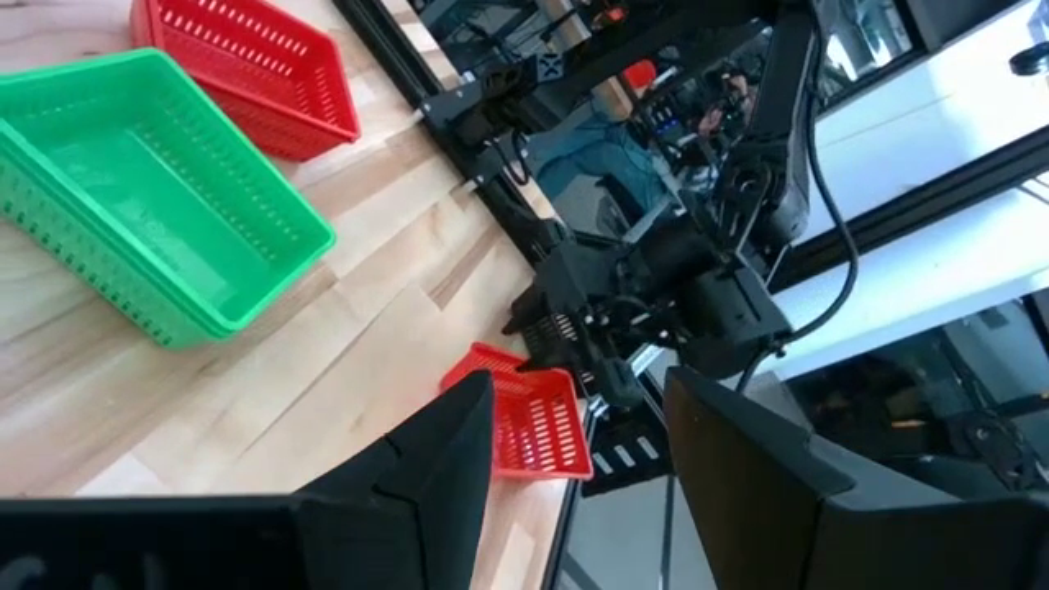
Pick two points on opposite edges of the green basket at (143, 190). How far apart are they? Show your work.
Real span ≈ 12.3 cm
Opposite edges: (62, 261), (218, 111)
Span in the image = √((218 − 62)² + (261 − 111)²) = 216 px
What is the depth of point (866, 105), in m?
4.128
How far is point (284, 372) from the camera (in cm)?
37.2
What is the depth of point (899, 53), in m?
4.323
